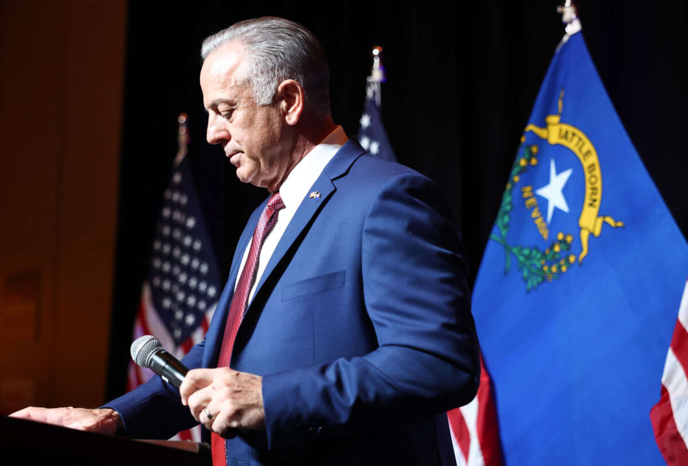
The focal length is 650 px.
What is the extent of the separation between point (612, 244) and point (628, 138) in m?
0.41

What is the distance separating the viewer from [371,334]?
1.14 metres

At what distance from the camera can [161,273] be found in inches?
166

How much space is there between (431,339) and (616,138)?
5.70 ft

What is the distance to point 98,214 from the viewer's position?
4941mm

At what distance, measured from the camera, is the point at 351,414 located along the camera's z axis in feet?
3.11

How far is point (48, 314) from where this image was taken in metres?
4.84

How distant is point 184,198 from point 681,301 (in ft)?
10.0

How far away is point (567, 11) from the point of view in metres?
2.66

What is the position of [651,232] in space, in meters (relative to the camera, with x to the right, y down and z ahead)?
(1.05, 0.00, 2.22)

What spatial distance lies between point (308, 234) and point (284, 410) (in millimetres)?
381

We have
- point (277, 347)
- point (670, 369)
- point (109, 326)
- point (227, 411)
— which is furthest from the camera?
point (109, 326)

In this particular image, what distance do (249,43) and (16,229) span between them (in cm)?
426

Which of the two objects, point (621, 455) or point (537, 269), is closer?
point (621, 455)

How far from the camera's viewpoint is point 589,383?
2258 mm

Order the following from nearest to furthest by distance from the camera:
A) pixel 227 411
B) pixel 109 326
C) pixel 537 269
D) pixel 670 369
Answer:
pixel 227 411 → pixel 670 369 → pixel 537 269 → pixel 109 326

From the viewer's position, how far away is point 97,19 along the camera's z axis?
16.9 ft

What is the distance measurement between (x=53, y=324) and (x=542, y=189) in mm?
3800

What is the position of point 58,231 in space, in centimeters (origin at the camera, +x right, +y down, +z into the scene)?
(-220, -1, 498)

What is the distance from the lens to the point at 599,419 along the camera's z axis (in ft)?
7.23

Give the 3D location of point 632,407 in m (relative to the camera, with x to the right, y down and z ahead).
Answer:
(0.95, 0.58, 2.14)

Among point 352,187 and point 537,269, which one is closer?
point 352,187

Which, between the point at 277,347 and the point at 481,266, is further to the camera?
the point at 481,266
